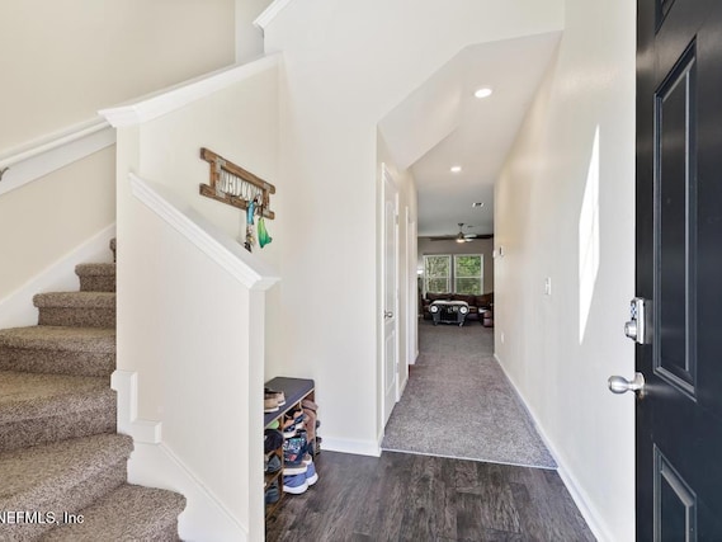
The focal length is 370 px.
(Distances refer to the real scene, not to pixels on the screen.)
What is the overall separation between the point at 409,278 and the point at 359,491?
10.9 ft

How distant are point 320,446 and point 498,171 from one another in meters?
4.14

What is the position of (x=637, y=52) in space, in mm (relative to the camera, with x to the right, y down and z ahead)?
(697, -551, 950)

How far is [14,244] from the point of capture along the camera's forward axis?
76.9 inches

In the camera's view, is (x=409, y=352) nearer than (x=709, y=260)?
No

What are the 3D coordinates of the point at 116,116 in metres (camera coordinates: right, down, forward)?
(-1.02, -0.65, 1.48)

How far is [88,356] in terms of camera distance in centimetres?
166

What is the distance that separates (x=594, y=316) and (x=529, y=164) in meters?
1.78

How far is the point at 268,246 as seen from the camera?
2.51 meters

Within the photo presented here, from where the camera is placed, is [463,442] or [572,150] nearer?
[572,150]

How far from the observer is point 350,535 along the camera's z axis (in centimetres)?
169

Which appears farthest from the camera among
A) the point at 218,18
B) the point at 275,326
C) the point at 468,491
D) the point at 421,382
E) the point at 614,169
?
the point at 421,382

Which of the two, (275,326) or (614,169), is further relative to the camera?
(275,326)

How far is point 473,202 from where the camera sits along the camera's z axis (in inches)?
279

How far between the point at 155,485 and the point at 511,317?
3.67 meters

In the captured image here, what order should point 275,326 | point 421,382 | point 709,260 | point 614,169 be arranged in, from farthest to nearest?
point 421,382
point 275,326
point 614,169
point 709,260

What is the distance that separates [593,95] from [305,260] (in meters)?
1.89

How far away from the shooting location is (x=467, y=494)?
204 cm

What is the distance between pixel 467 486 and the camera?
2114 millimetres

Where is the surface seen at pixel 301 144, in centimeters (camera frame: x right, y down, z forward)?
(-43, -91, 261)

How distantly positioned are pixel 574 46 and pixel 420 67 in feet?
2.81

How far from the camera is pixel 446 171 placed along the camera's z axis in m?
5.10

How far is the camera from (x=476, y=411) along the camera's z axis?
3307mm
